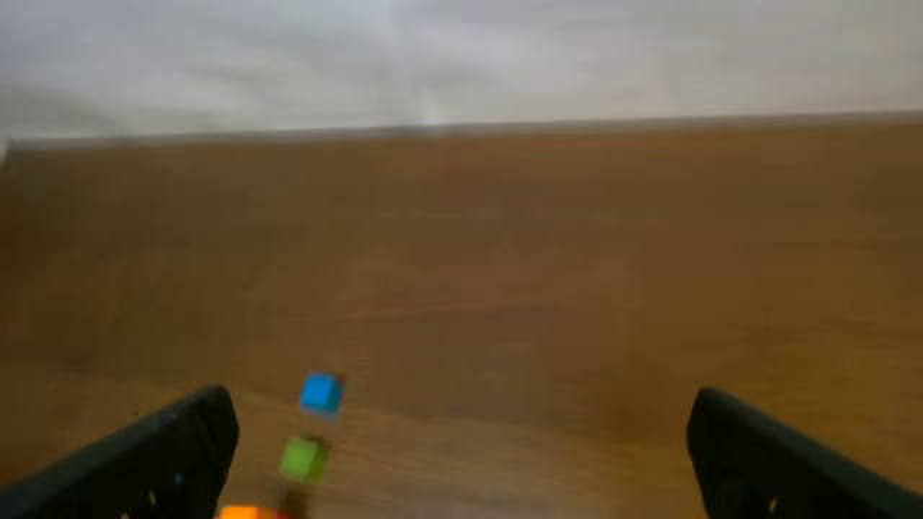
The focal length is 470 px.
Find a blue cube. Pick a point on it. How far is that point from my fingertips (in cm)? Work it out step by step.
Where the fingertips would meet: at (461, 409), depth ≈ 9.9 cm
Blue cube: at (322, 395), depth ≈ 43.6 cm
Ahead = object depth − fingertip depth = 43.6 − 9.9 = 33.7 cm
Right of the fingertips ≈ -12.7 cm
Down from the fingertips ≈ 9.1 cm
Distance = √(ahead² + right² + down²) = √(33.7² + (-12.7)² + 9.1²) = 37.1 cm
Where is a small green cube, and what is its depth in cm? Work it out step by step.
Position in the image: (306, 451)
Edge pixels: (282, 455), (323, 464)
Apparent size = √((323 − 282)² + (464 − 455)²) = 42 px
True size ≈ 3.6 cm
Depth = focal length × true size ÷ apparent size = 470 × 3.6 ÷ 42 = 40.3 cm
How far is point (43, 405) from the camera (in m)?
0.519
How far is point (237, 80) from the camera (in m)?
0.633
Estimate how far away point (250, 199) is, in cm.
64.2
